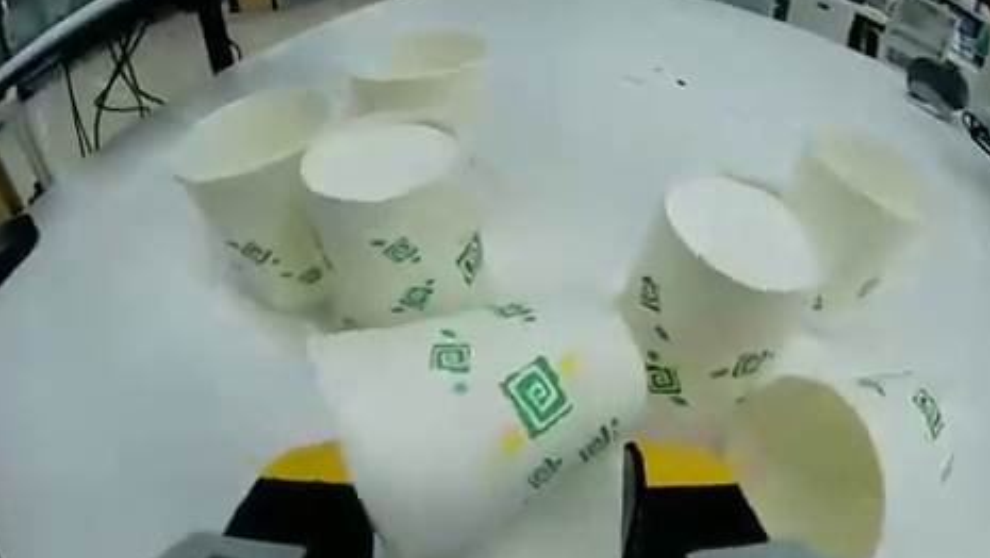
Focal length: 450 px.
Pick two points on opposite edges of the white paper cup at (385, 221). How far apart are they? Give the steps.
Real size ≈ 5.0 cm
Endpoints: (319, 236), (471, 202)
Size in the image = √((471 - 319)² + (236 - 202)²) = 156 px
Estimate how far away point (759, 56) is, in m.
0.514
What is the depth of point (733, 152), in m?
0.302
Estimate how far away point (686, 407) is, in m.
0.130
